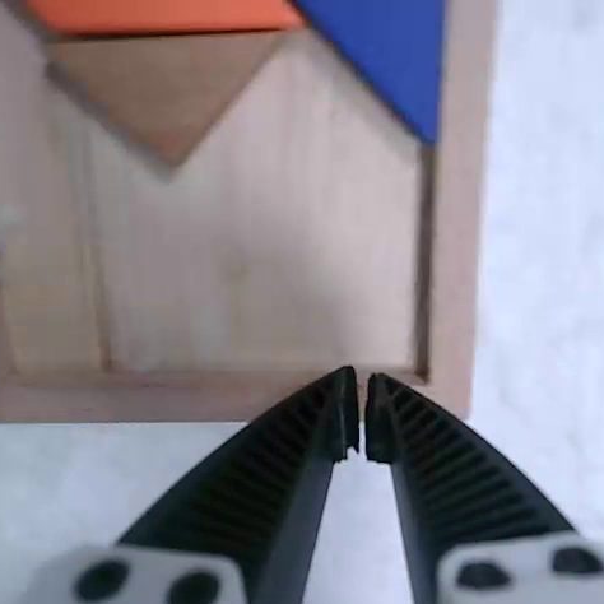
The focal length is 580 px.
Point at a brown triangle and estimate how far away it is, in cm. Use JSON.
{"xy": [162, 88], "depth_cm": 12.4}
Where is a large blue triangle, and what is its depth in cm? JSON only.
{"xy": [391, 38], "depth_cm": 11.6}
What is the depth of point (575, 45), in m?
0.123
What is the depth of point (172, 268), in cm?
14.1
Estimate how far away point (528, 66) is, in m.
0.125
